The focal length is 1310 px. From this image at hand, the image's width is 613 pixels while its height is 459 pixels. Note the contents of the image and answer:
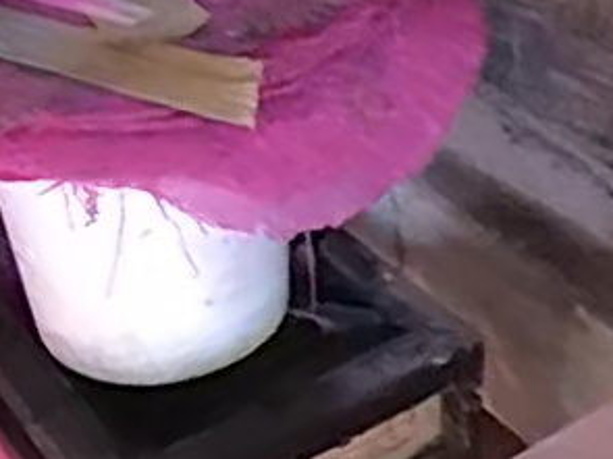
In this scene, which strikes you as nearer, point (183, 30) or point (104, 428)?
point (183, 30)

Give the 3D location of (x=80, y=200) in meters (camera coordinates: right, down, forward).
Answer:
(-0.139, -0.018, 0.808)

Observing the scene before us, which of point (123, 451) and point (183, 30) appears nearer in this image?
point (183, 30)

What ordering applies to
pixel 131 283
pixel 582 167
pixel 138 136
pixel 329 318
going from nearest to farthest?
pixel 138 136 → pixel 131 283 → pixel 329 318 → pixel 582 167

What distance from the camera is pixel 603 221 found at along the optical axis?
1.190m

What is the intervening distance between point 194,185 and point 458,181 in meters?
0.653

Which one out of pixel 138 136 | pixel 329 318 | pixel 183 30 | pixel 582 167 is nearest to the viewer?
pixel 138 136

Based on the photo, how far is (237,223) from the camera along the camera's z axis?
693 mm

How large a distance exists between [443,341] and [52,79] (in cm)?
35.9

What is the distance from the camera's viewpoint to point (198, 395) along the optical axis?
0.941 meters

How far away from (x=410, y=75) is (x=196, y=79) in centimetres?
13.5

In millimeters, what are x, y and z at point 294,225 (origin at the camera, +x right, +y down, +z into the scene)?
(-7, -2, 704)

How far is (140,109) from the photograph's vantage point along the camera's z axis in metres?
0.699

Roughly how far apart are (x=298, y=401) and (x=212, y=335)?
0.262 feet

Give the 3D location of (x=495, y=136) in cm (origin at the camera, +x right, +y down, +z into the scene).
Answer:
(19.1, -9.4, 131.7)

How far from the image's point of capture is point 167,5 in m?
0.801

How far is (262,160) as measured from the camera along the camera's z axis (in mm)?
709

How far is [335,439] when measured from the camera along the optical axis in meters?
0.911

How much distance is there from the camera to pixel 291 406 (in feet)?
2.996

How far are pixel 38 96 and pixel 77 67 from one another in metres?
0.037

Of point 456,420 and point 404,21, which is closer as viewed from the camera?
point 404,21

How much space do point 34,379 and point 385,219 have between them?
47.7cm

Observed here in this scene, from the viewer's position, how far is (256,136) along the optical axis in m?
0.702
